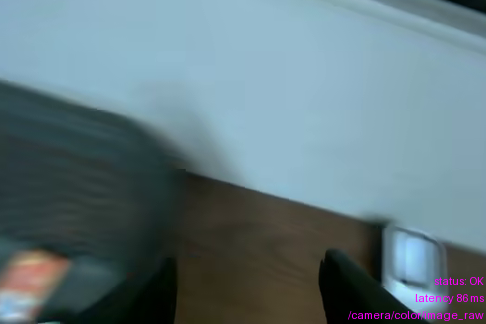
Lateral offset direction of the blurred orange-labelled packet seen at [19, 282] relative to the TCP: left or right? Left.
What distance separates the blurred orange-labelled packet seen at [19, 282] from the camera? Approx. 34.3 cm.
